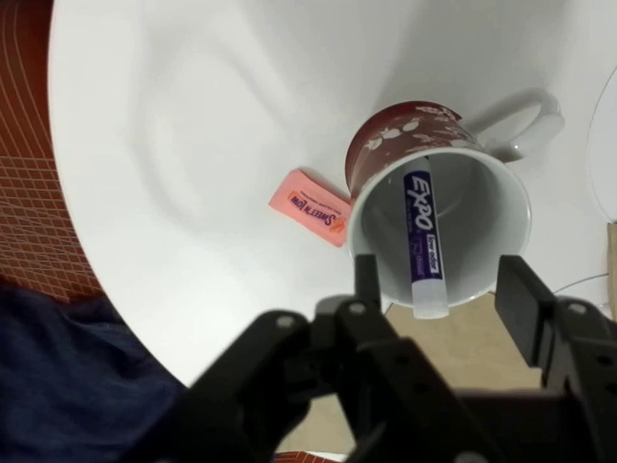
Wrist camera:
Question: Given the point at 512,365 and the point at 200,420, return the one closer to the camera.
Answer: point at 200,420

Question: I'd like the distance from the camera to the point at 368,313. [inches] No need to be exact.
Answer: 5

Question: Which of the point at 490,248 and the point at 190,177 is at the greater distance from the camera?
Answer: point at 190,177

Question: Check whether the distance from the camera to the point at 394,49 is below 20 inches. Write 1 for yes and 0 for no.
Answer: 1

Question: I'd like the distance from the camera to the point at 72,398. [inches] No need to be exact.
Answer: 29

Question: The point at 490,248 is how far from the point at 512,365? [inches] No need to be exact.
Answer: 8

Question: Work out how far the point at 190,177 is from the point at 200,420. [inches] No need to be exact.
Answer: 10

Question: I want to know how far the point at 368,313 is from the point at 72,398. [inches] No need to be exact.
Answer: 29

